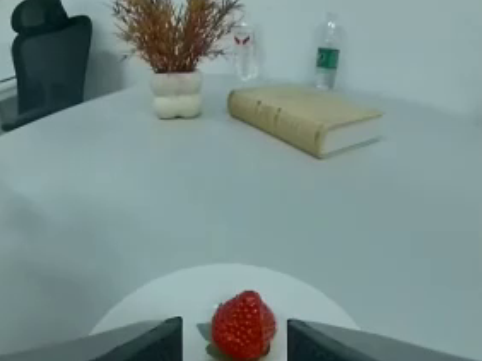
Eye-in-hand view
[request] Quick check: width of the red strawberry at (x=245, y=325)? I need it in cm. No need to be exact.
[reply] I'd put it at 3 centimeters.
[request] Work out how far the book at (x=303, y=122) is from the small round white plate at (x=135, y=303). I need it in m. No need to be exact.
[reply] Somewhere around 0.29 meters.
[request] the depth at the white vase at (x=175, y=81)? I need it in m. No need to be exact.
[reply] It's 0.41 meters away.
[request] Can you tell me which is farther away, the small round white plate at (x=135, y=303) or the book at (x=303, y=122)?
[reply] It would be the book.
